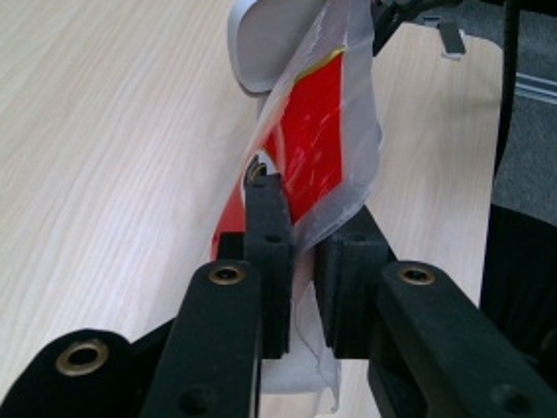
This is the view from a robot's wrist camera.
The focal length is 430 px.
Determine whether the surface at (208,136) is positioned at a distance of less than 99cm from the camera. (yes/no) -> yes
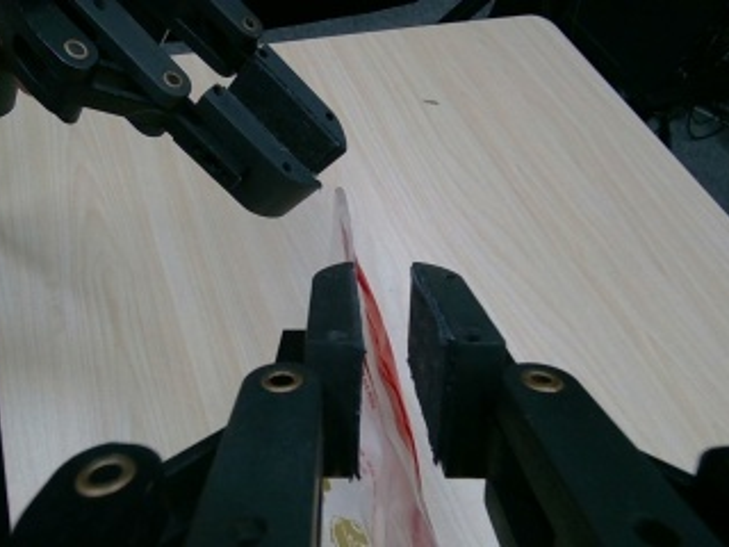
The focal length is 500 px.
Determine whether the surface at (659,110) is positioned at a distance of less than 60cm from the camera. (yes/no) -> no
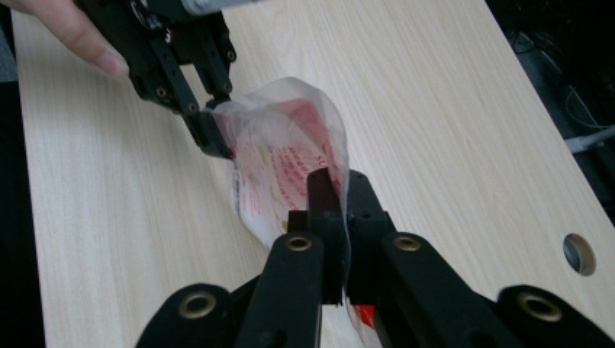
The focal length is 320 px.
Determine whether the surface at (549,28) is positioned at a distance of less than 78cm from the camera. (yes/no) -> no
